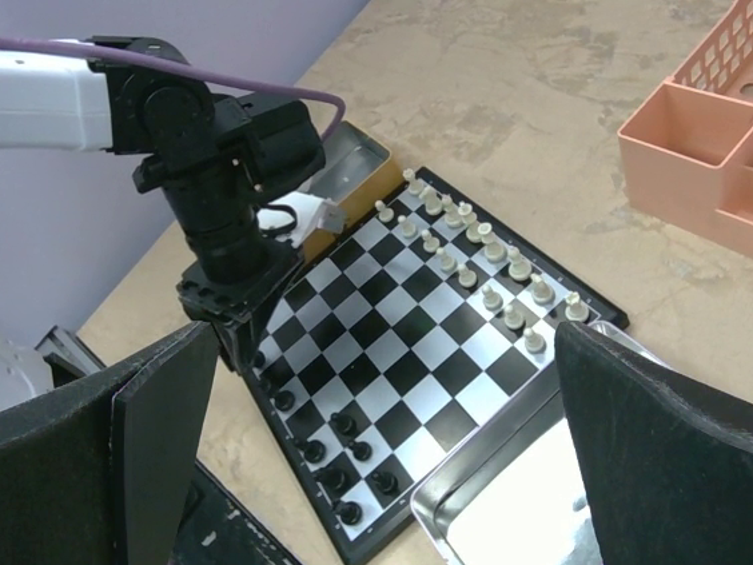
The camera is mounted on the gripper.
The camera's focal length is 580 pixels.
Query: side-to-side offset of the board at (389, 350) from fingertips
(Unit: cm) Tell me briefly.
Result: 0.1 cm right, approximately.
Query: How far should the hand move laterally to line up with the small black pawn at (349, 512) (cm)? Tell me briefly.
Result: 3.0 cm left or so.
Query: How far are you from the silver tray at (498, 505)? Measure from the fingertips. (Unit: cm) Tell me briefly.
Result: Around 31.6 cm, I'd say.
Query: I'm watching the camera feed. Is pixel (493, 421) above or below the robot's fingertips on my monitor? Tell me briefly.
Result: Pixel (493, 421) appears below the robot's fingertips in the picture.
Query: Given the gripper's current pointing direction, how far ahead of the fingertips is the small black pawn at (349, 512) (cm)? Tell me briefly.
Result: Approx. 5.2 cm.
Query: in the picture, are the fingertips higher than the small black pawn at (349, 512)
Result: Yes.
